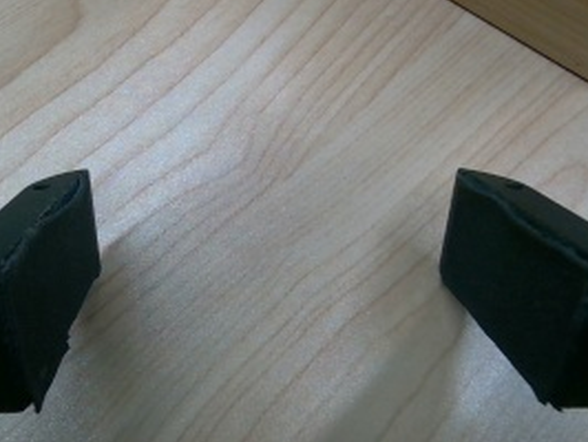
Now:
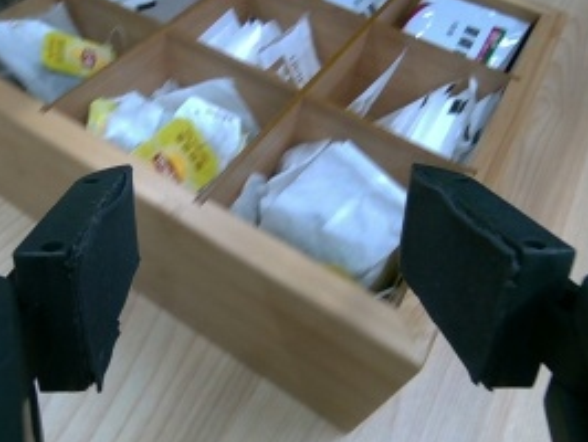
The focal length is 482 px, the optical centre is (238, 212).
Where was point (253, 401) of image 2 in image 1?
[452, 36]
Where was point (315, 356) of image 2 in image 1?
out of view
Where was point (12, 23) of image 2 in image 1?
out of view
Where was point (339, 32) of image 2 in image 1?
out of view
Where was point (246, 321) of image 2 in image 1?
out of view
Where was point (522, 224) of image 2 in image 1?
on the gripper
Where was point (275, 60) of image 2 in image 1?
out of view
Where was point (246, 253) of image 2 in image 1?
out of view
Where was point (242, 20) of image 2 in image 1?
out of view
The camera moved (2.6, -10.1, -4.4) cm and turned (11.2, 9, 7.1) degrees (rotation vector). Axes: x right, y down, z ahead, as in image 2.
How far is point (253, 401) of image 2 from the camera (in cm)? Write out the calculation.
In image 1: (452, 36)
Lens distortion: small
With the camera's turn undone = (452, 36) rotated by (-11.2, -9, -7.1) degrees = (343, 125)
Parallax in y = 125 - 401 = -276 px
Pixels from centre = 125 - 212 = -87 px
Depth = (focal length · move down - pixels from centre · move ahead) / parallax = (482 · (-10.1) - (-87) · (-4.4)) / (-276) = (-4868.2 - 382.8) / (-276) = -5251 / (-276) = 19.0 cm
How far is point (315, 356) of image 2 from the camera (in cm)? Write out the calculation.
In image 1: out of view, so can't triangulate
Depth ≈ 15.6 cm
